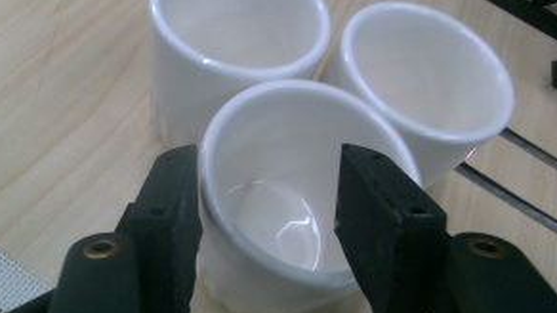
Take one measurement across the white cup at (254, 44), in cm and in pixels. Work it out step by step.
True size ≈ 5.7 cm
Endpoints: (155, 49), (326, 42)
Size in the image = sqrt((326 - 155)^2 + (49 - 42)^2) = 171 px
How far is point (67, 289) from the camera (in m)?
0.060
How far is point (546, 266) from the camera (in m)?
0.192
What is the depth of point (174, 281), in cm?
7.3
